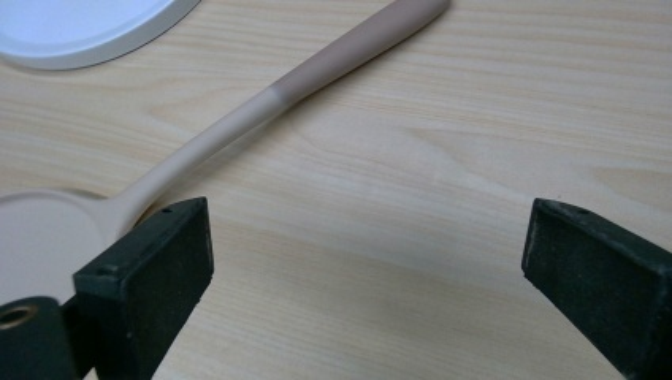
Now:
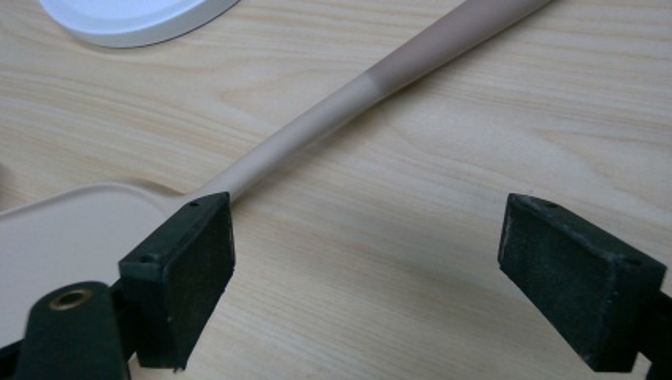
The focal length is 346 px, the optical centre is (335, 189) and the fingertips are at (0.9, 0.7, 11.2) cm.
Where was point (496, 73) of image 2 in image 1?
[379, 86]
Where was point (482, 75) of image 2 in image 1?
[368, 87]
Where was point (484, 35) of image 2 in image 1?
[368, 56]
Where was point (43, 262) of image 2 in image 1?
out of view
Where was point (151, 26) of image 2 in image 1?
[84, 49]
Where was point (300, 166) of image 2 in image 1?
[219, 168]
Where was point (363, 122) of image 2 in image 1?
[274, 129]
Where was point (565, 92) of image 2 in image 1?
[431, 99]
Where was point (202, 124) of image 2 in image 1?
[130, 136]
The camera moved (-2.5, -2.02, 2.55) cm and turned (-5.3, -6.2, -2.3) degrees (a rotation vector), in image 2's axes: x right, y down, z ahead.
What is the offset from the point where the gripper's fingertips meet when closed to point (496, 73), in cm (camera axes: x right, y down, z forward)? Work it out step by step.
Same point in image 1: (379, 86)
Lens distortion: small
With the camera's turn undone = (379, 86) rotated by (5.3, 6.2, 2.3) degrees = (425, 50)
Parallax in x = 425 - 496 = -71 px
Pixels from centre = 425 - 335 = 90 px
Depth = (focal length * move right - pixels from centre * move ahead) / parallax = (346 * (-2.5) - 90 * 2.55) / (-71) = (-865 - 229.5) / (-71) = -1094.5 / (-71) = 15.4 cm
Right of the camera = (x - centre x) * depth / focal length = (496 - 335) * 15.4 / 346 = 7.2 cm
Down from the camera = (y - centre y) * depth / focal length = (73 - 189) * 15.4 / 346 = -5.2 cm
Offset = (right, down, depth) - fingertips = (7.2, -5.2, 15.4) - (0.9, 0.7, 11.2) = (6.3, -5.9, 4.2) cm
If I closed now, would that point be between the fingertips? no
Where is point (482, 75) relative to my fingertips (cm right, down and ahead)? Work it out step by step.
Same point in image 1: (368, 87)
Lens distortion: small
With the camera's turn undone = (368, 87) rotated by (5.3, 6.2, 2.3) degrees = (413, 51)
Parallax in x = 413 - 482 = -69 px
Pixels from centre = 413 - 335 = 78 px
Depth = (focal length * move right - pixels from centre * move ahead) / parallax = (346 * (-2.5) - 78 * 2.55) / (-69) = (-865 - 198.9) / (-69) = -1063.9 / (-69) = 15.4 cm
Right of the camera = (x - centre x) * depth / focal length = (482 - 335) * 15.4 / 346 = 6.5 cm
Down from the camera = (y - centre y) * depth / focal length = (75 - 189) * 15.4 / 346 = -5.1 cm
Offset = (right, down, depth) - fingertips = (6.5, -5.1, 15.4) - (0.9, 0.7, 11.2) = (5.6, -5.8, 4.2) cm
If I closed now, would that point be between the fingertips? no
